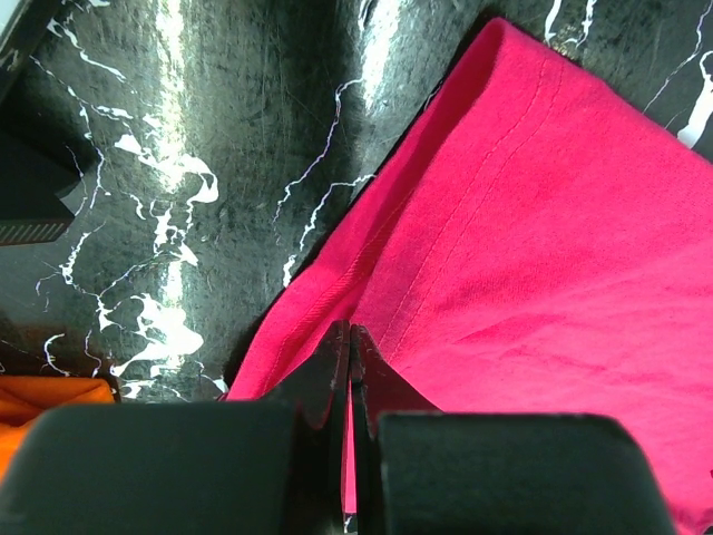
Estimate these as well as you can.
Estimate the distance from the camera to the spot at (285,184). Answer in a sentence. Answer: I'd say 0.137 m.
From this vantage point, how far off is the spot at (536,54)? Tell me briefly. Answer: Maybe 0.115 m.
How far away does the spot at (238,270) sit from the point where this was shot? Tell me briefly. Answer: Looks like 0.160 m.
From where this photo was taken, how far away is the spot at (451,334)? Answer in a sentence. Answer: The spot at (451,334) sits about 0.197 m away.
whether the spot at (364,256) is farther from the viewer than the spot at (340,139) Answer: yes
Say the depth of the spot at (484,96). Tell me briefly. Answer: 0.123 m.
